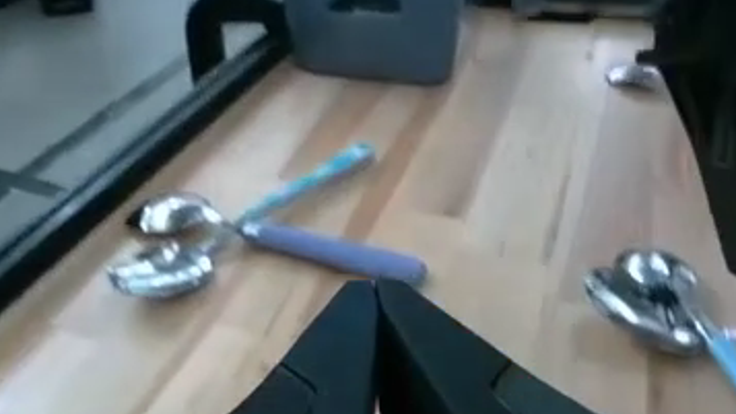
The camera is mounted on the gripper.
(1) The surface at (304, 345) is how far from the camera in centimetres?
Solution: 7.9
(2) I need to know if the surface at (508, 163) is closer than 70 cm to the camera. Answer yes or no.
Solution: yes
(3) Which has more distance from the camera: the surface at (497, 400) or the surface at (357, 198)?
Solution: surface at (357, 198)
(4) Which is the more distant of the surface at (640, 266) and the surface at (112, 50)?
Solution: surface at (112, 50)
